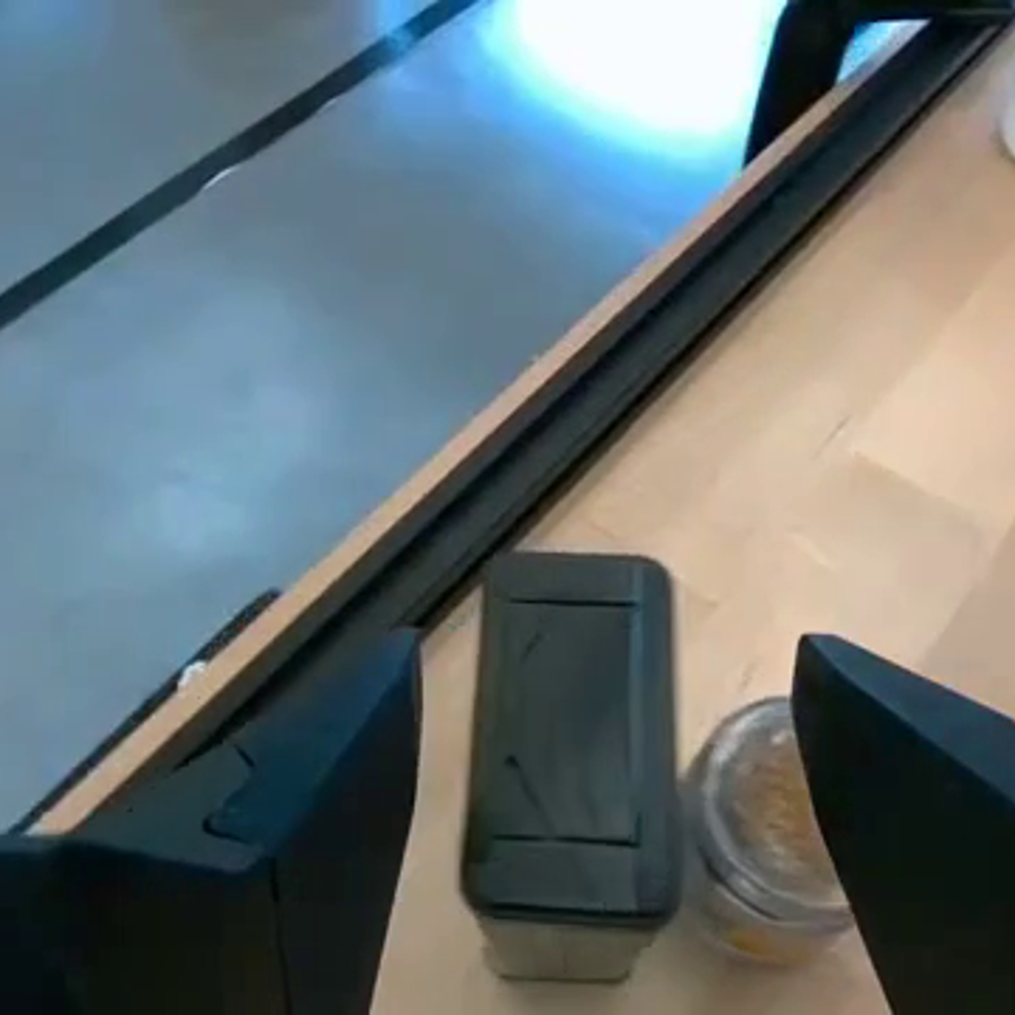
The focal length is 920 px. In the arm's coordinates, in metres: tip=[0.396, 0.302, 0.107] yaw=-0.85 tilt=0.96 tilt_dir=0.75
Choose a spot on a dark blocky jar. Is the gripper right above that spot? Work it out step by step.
Dark blocky jar: at (570, 740)
Where the gripper would land: (581, 762)
Gap right in the image ≈ -0.002 m
Gap up in the image ≈ 0.003 m
Image right, in the arm's axes = (cos(yaw), sin(yaw)) = (cos(-0.85), sin(-0.85)) = (0.660, -0.751)
Image up, in the arm's axes = (-sin(yaw), cos(yaw)) = (0.751, 0.660)
Move = gap right * image right + gap up * image up = -0.002 * (0.660, -0.751) + 0.003 * (0.751, 0.660) = (0.001, 0.003) m
Target = tip + move = (0.396, 0.302) + (0.001, 0.003) = (0.397, 0.305) m
Distance to move = sqrt(0.001^2 + 0.003^2) = 0.003 m
Lined up (within 0.02 m)? 0.003 < 0.02, so yes
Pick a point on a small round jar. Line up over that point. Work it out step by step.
Small round jar: at (762, 830)
Where the gripper would land: (581, 762)
Gap right in the image ≈ 0.031 m
Gap up in the image ≈ -0.001 m
Image right, in the arm's axes = (cos(yaw), sin(yaw)) = (cos(-0.85), sin(-0.85)) = (0.660, -0.751)
Image up, in the arm's axes = (-sin(yaw), cos(yaw)) = (0.751, 0.660)
Move = gap right * image right + gap up * image up = 0.031 * (0.660, -0.751) + (-0.001) * (0.751, 0.660) = (0.020, -0.024) m
Target = tip + move = (0.396, 0.302) + (0.020, -0.024) = (0.416, 0.278) m
Distance to move = sqrt(0.020^2 + (-0.024)^2) = 0.031 m
Lined up to begin with (within 0.02 m)? 0.031 >= 0.02, so no
